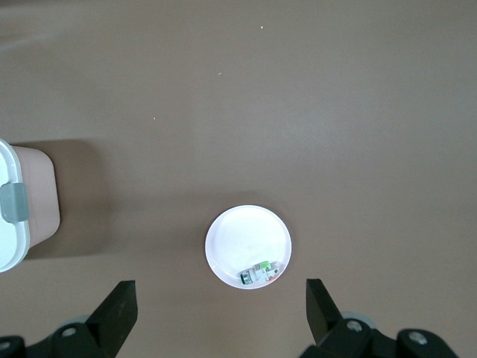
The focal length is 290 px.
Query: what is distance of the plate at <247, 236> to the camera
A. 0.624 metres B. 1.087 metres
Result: A
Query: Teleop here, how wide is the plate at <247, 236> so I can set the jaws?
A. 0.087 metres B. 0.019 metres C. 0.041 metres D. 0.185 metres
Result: D
